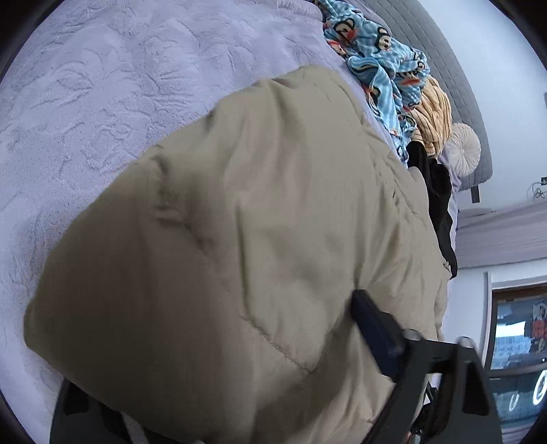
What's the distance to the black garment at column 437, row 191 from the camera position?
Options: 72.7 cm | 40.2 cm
40.2 cm
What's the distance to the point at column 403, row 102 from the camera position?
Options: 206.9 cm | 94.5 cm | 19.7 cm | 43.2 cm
43.2 cm
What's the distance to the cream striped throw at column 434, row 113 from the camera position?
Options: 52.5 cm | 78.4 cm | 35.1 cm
52.5 cm
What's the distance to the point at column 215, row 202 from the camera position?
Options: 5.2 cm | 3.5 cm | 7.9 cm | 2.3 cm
7.9 cm
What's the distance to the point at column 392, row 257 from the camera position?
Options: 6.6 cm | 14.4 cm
14.4 cm
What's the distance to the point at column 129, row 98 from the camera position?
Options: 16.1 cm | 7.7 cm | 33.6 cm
7.7 cm
